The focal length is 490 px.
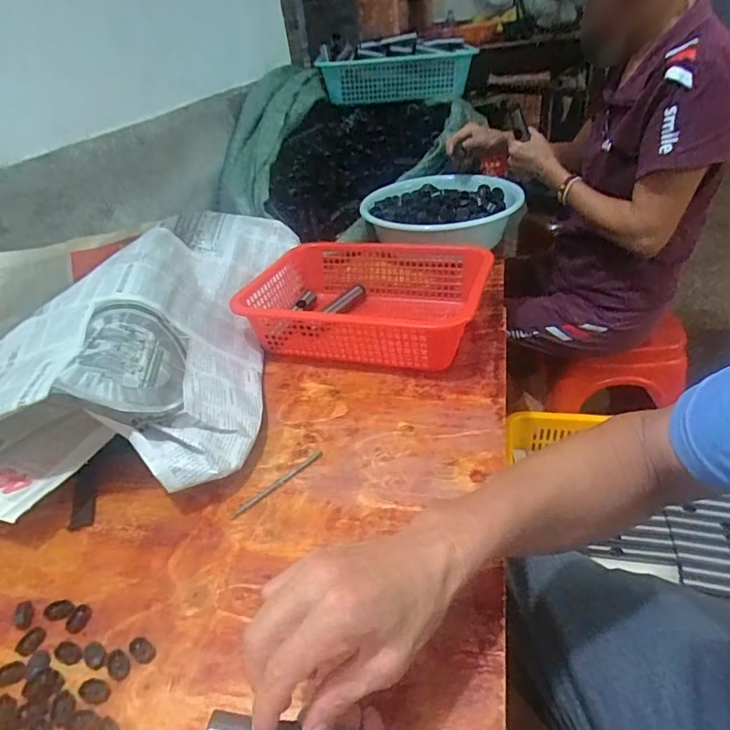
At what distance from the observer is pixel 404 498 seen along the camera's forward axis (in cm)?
48.5

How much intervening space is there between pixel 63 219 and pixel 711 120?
0.871m

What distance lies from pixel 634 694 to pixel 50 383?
1.944 feet

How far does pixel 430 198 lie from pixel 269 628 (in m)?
0.772

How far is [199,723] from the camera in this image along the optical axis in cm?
34.1

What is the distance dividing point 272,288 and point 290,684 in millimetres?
579

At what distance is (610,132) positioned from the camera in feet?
2.555

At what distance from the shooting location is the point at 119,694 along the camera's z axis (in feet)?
1.185

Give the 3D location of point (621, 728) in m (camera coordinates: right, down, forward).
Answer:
(0.218, 0.309, 0.419)

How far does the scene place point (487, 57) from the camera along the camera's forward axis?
1082mm

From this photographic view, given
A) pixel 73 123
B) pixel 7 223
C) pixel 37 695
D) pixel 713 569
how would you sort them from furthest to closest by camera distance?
1. pixel 73 123
2. pixel 713 569
3. pixel 7 223
4. pixel 37 695

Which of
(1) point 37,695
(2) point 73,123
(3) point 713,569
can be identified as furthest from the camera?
(2) point 73,123

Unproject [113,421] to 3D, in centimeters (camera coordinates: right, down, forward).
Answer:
(-23.9, 5.4, 47.0)

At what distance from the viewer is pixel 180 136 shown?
0.796m

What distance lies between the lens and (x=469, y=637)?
1.214 ft

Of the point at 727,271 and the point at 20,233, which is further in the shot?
the point at 727,271

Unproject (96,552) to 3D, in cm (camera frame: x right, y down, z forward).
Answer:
(-25.5, 17.8, 46.8)

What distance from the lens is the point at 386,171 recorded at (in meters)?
1.026

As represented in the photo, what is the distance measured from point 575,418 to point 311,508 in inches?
27.03

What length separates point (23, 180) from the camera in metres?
0.581

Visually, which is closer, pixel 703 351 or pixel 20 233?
pixel 20 233

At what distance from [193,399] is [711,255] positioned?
6.007 ft

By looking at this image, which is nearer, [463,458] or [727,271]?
[463,458]
